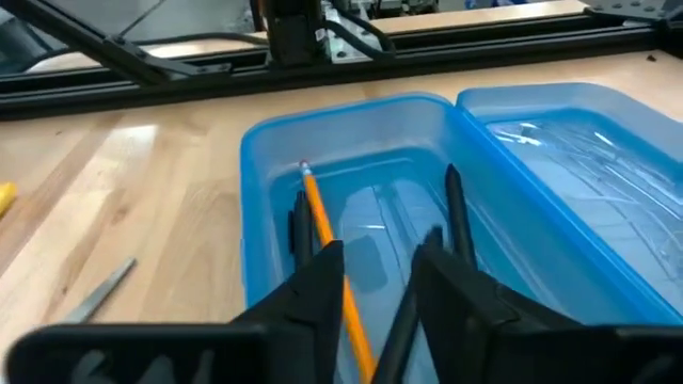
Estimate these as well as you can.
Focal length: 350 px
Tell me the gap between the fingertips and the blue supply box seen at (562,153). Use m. 0.194 metres
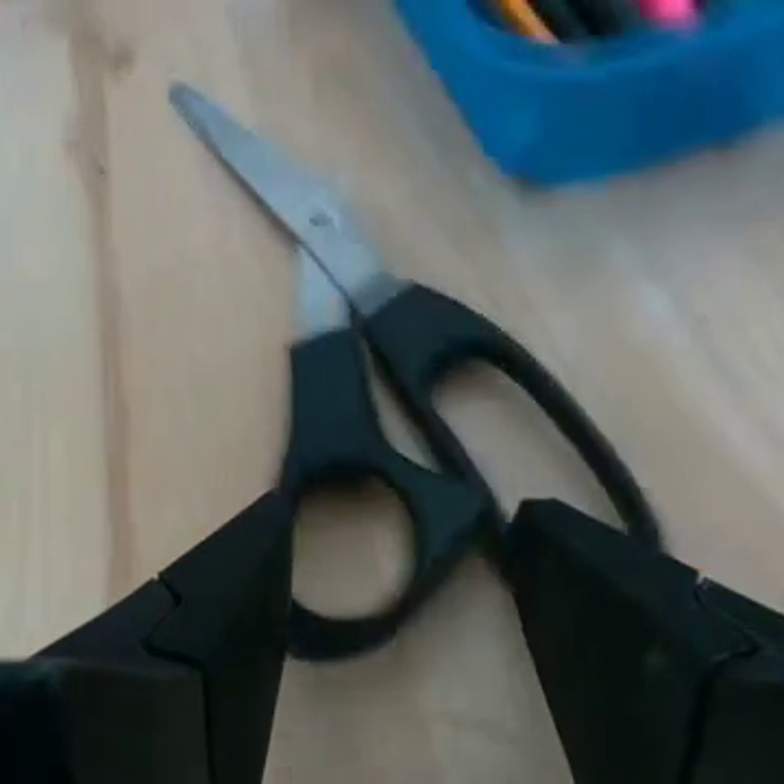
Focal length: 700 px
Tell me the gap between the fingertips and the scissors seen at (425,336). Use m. 0.049 metres
